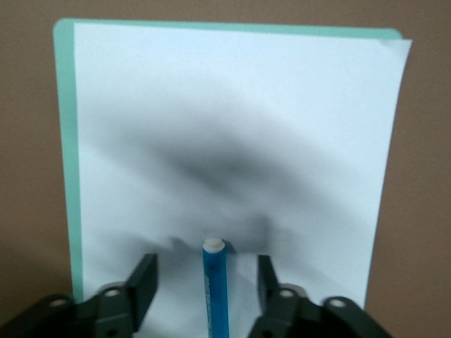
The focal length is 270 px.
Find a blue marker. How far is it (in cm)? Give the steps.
Position in the image: (215, 271)
Opposite edges: (205, 288), (226, 287)
Apparent size = sqrt((226 - 205)^2 + (288 - 287)^2) = 21 px
Physical size ≈ 1.5 cm
Depth = focal length * physical size / apparent size = 270 * 1.5 / 21 = 19.3 cm
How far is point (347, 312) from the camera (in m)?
0.10
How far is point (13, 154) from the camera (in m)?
0.19
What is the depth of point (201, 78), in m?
0.18
